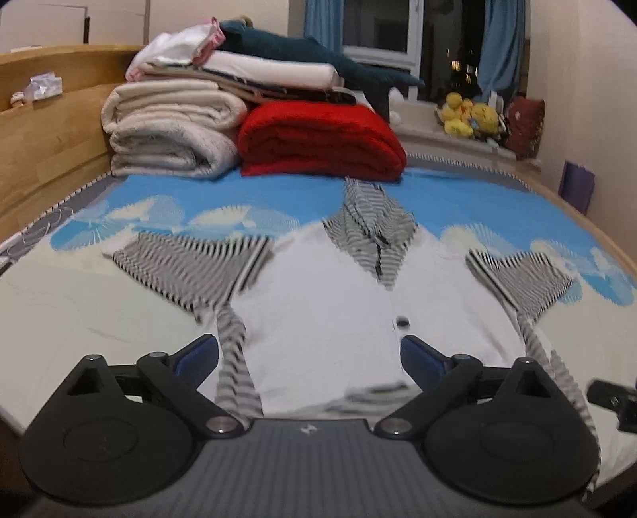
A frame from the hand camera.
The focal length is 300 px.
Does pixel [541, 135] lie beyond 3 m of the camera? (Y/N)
N
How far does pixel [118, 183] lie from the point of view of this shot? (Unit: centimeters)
92
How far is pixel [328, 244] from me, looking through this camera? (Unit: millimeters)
618
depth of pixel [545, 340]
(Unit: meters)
0.38
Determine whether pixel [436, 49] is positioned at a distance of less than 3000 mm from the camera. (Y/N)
Y
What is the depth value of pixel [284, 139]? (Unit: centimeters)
90
